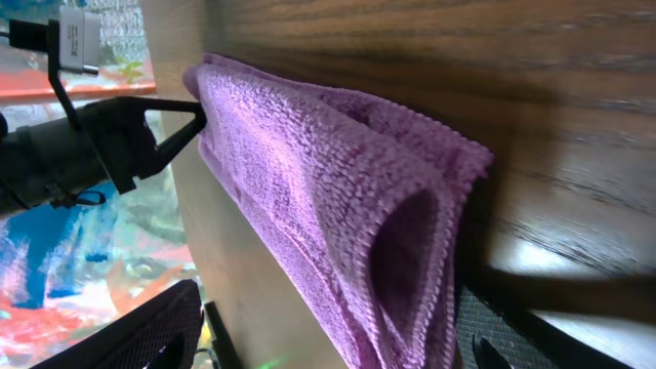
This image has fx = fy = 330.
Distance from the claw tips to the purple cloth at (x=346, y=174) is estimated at 3.9 cm.
